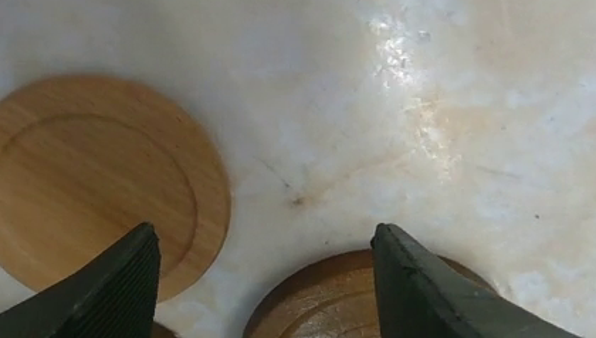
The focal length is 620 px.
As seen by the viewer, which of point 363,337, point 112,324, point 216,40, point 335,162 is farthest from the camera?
point 363,337

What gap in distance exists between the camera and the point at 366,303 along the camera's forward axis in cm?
22.3

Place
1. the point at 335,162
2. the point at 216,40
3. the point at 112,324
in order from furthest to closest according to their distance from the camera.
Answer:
the point at 335,162
the point at 216,40
the point at 112,324

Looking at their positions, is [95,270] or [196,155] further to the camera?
[196,155]

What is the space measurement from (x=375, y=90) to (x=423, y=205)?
1.83 inches

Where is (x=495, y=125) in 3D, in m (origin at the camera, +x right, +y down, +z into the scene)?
(0.064, -0.014, 0.201)

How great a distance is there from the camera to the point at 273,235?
0.219 m

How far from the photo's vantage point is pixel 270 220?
8.51 inches

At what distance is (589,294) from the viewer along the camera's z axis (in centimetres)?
23.6

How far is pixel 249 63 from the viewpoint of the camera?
7.44 inches

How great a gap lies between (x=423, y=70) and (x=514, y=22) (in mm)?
30

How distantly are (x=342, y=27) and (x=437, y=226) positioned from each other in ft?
0.262

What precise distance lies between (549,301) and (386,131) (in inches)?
3.84

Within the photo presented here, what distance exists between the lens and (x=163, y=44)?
0.185 m

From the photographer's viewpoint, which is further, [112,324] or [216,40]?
[216,40]

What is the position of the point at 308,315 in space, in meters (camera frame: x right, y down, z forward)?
(0.004, 0.053, 0.224)

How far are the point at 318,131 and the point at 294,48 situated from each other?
2.9 cm

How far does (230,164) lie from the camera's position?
205 mm

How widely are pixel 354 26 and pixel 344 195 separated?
59mm

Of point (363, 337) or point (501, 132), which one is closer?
point (501, 132)

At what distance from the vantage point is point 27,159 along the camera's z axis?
0.646ft

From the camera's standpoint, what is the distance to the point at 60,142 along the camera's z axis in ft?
0.636

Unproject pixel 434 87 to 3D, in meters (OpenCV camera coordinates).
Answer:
(0.043, -0.026, 0.194)
